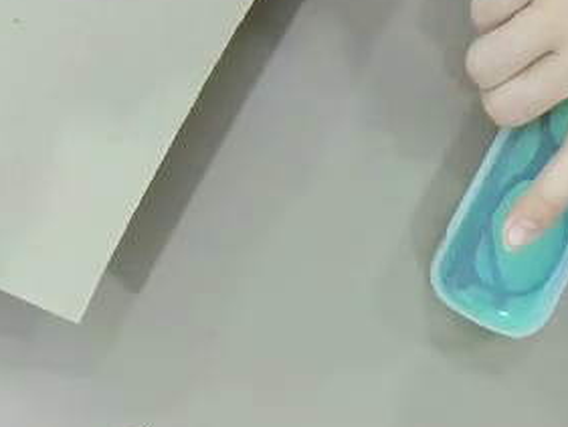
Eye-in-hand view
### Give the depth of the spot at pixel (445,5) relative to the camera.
About 13.8 in

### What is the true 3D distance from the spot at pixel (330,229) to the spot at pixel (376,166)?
About 1.5 in

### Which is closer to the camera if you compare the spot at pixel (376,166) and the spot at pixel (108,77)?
The spot at pixel (108,77)

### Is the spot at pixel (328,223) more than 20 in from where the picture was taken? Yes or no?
No

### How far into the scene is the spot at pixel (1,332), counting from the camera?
About 14.0 in

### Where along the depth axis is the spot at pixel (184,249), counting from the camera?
About 13.8 in

